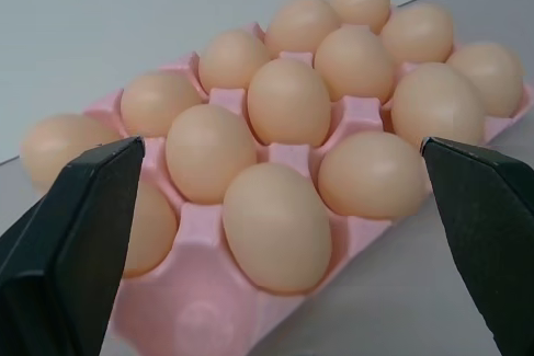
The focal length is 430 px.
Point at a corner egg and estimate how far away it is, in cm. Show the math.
Location: (435, 103)
Edges: (391, 106), (481, 102)
Span in the image = sqrt((481 - 391)^2 + (106 - 102)^2) = 90 px
True span: about 3.8 cm
Depth = focal length * true span / span in the image = 430 * 3.8 / 90 = 18.2 cm
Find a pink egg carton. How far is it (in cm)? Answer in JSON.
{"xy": [192, 314], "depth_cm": 16.4}
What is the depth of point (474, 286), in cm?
8.2
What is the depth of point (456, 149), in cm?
9.2
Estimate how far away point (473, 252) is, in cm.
8.3
